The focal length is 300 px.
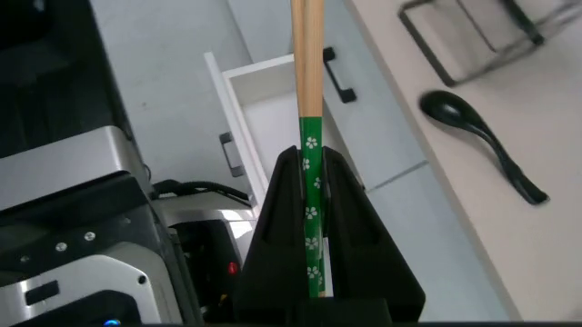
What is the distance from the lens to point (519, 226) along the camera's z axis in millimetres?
289

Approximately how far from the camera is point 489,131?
0.297 m

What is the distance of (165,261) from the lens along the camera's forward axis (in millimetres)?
280

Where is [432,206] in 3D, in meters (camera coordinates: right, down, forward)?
(0.188, 0.054, 0.390)

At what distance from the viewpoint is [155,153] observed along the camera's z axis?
1055 millimetres

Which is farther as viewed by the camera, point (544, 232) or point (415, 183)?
point (415, 183)

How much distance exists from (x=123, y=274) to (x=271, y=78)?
53.6cm

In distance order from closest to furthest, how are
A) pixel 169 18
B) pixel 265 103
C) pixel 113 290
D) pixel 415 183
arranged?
pixel 113 290 → pixel 415 183 → pixel 265 103 → pixel 169 18

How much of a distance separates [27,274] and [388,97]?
1.401 ft

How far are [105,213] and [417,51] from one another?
1.171ft

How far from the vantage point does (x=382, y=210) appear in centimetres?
53.7

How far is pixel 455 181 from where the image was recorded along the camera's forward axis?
0.990 ft

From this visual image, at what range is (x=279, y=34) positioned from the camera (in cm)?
74.2

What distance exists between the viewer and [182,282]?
291 mm

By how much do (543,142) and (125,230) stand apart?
42.7 centimetres

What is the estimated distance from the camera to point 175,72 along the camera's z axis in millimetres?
1111

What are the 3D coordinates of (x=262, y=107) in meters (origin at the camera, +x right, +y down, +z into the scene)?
(-0.065, -0.142, 0.741)

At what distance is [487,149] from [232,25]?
3.457 feet

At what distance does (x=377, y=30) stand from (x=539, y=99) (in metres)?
0.191

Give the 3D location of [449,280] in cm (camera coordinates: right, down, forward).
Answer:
(22.6, 16.1, 41.8)

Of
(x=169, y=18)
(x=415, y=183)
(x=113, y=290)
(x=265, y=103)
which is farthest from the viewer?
(x=169, y=18)

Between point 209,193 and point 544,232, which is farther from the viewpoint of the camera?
point 209,193

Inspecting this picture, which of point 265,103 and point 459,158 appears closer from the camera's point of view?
point 459,158
